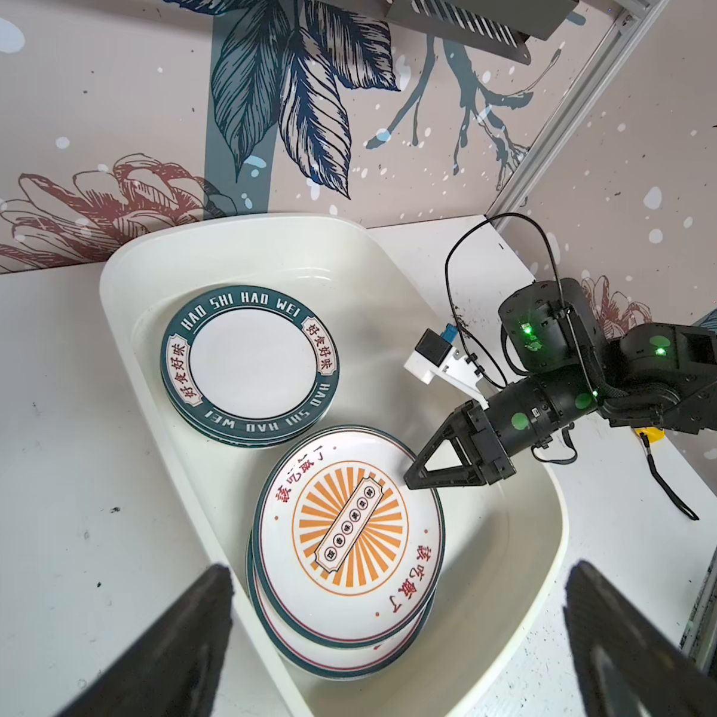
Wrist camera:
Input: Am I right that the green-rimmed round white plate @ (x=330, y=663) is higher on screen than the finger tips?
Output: No
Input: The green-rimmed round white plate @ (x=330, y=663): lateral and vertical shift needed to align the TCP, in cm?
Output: Left 5.3cm, then down 26.3cm
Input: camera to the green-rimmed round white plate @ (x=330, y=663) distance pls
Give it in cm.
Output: 31.9cm
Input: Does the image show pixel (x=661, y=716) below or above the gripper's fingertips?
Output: Below
